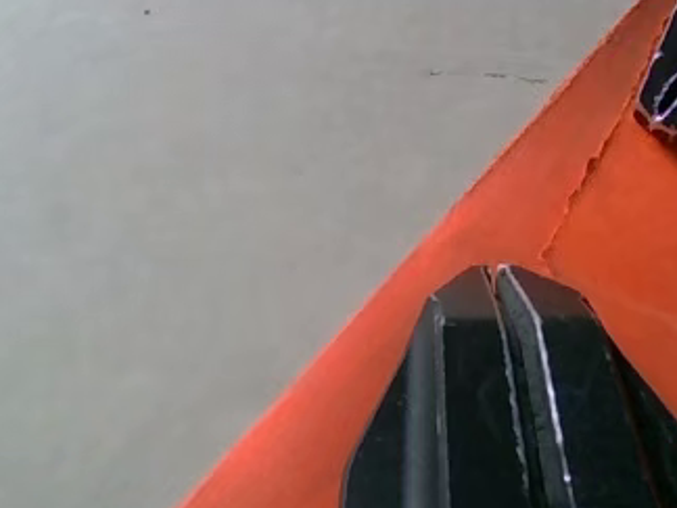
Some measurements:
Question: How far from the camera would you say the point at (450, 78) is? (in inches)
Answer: 5.0

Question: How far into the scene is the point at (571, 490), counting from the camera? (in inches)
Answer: 2.3

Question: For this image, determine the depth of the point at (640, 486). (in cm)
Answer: 6.0

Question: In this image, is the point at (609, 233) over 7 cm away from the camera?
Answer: yes

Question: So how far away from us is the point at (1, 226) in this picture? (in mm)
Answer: 110

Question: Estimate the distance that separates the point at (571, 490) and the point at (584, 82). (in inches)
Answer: 3.3

